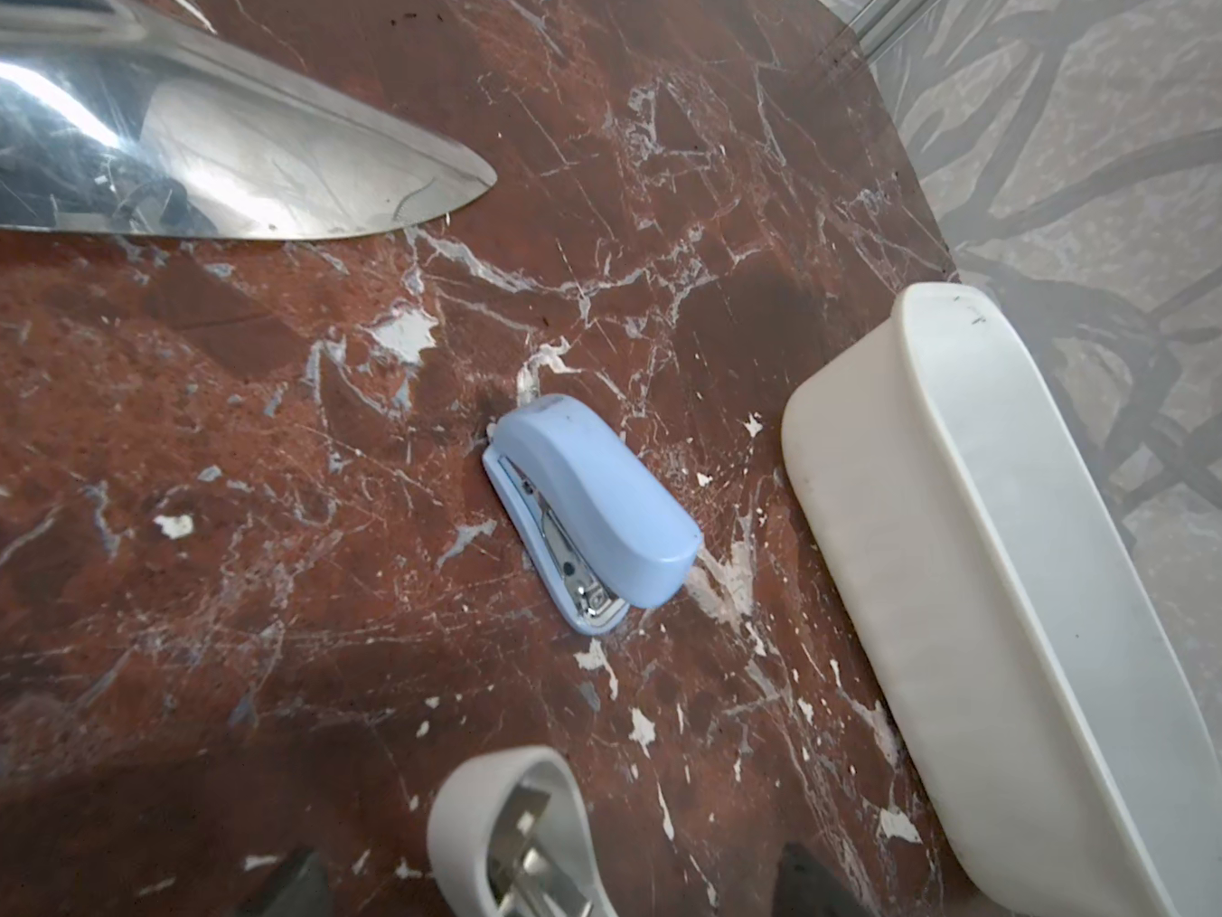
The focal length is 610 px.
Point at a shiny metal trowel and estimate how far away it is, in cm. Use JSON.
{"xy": [37, 112], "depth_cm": 11.5}
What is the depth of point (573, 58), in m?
0.270
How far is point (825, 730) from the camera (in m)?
0.226
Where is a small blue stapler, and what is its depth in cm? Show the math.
Pixel: (609, 534)
Edges: (536, 400), (650, 607)
Span in pixels = sqrt((650 - 536)^2 + (607 - 400)^2) = 236 px
Physical span: about 5.7 cm
Depth = focal length * physical span / span in pixels = 610 * 5.7 / 236 = 14.7 cm
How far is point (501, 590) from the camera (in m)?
0.163
